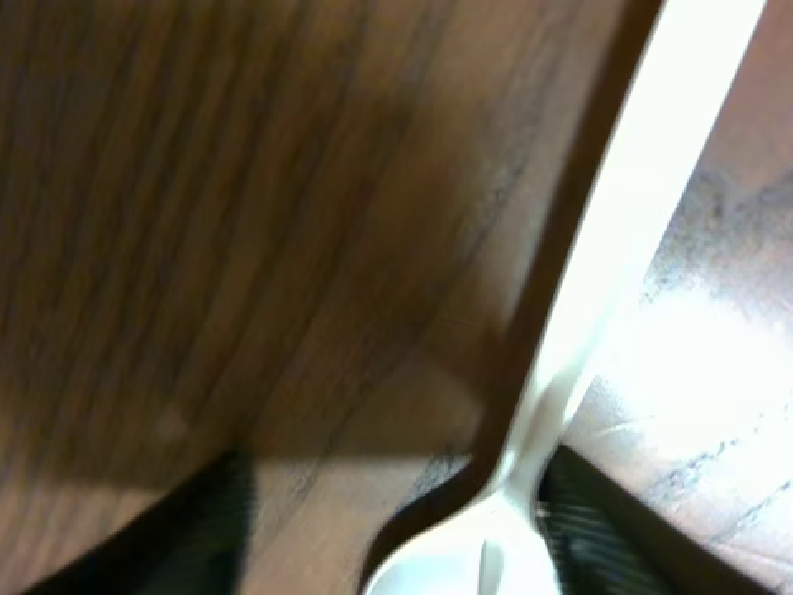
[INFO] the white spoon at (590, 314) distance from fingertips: 4.6 cm
